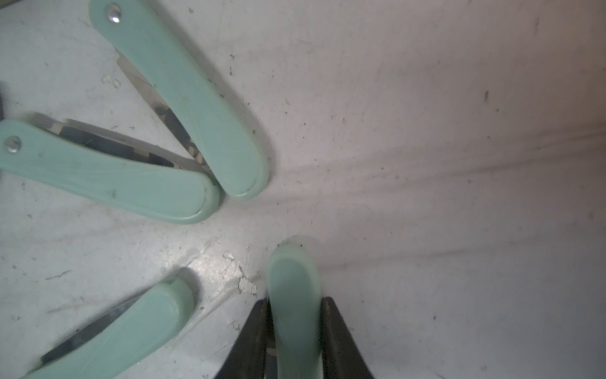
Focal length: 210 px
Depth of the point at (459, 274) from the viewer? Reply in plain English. The point at (459, 274) has a depth from the camera of 3.5 in.
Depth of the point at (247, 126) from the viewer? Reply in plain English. The point at (247, 126) has a depth from the camera of 3.4 in.
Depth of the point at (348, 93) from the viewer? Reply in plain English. The point at (348, 93) has a depth from the camera of 3.4 in.
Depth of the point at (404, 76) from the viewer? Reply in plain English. The point at (404, 76) has a depth from the camera of 3.4 in.
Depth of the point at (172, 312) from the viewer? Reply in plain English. The point at (172, 312) has a depth from the camera of 3.4 in.
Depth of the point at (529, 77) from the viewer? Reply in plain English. The point at (529, 77) has a depth from the camera of 3.3 in.
